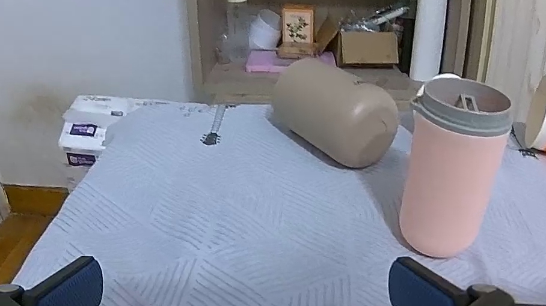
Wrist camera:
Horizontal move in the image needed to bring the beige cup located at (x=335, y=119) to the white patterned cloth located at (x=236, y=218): left.
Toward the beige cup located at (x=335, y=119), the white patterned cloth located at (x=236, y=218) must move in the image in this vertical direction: up.
